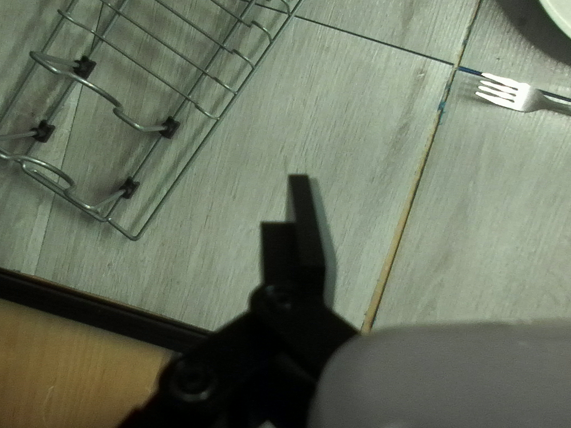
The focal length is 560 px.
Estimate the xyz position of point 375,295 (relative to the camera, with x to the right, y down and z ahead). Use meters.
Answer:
(0.083, 0.075, 0.524)

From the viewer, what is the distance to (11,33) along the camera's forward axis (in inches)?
18.68

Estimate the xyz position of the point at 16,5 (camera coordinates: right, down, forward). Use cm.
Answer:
(-23.6, -18.3, 47.1)

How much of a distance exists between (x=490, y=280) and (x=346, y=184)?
0.16 metres

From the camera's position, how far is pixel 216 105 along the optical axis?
19.32 inches

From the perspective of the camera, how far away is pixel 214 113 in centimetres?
49.2

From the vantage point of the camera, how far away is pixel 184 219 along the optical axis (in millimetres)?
507

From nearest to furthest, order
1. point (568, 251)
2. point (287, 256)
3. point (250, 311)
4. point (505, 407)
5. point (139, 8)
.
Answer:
point (505, 407), point (250, 311), point (287, 256), point (139, 8), point (568, 251)

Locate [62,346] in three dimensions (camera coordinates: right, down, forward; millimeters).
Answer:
(-214, 127, 524)

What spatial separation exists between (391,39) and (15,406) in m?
0.49

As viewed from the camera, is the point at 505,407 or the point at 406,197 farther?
the point at 406,197

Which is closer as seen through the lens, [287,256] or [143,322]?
[287,256]

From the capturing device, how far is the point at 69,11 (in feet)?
1.55

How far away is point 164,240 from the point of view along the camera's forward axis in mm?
510

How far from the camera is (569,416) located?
7.1 cm

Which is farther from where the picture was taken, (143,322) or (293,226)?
(143,322)

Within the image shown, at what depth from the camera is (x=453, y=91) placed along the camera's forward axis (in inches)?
19.51

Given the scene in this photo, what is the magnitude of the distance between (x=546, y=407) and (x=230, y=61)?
45.0cm

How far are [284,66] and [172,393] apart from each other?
1.398 feet

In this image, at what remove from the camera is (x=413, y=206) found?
1.681 feet

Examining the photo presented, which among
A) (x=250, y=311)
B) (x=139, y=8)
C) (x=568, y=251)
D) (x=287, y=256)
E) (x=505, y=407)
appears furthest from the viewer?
(x=568, y=251)

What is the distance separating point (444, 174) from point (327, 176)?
0.342 feet

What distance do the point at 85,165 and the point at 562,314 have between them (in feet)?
1.51
